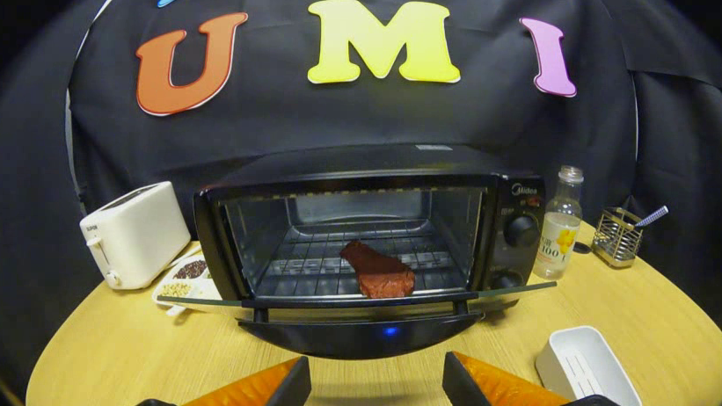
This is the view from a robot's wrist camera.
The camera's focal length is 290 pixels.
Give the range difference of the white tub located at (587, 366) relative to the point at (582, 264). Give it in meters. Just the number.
-0.202
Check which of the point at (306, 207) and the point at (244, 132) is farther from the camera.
point at (244, 132)
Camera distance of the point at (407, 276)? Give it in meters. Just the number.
0.278
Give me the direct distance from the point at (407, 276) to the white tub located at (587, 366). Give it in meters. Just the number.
0.237
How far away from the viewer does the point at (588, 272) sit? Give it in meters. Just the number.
0.344
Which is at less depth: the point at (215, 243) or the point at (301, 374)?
point at (301, 374)
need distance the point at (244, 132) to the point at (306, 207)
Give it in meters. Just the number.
0.261
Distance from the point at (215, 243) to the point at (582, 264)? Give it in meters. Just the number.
0.556
